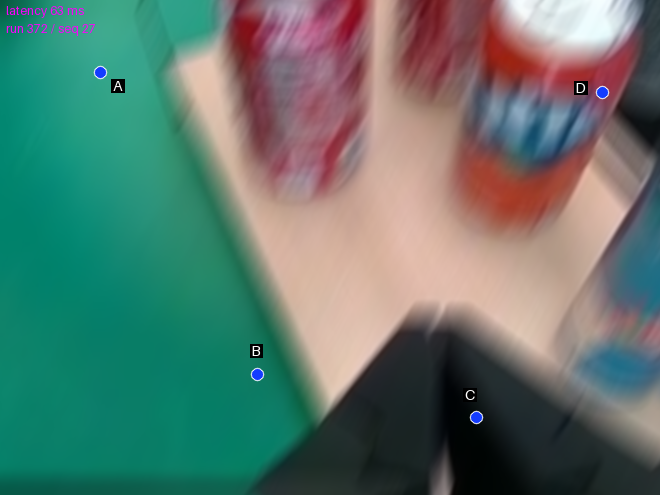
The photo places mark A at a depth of 19 in.
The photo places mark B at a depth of 15 in.
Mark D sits 11 in from the camera.
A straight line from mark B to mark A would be 10 in long.
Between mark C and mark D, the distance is 9 in.
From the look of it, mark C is 3 in from the camera.
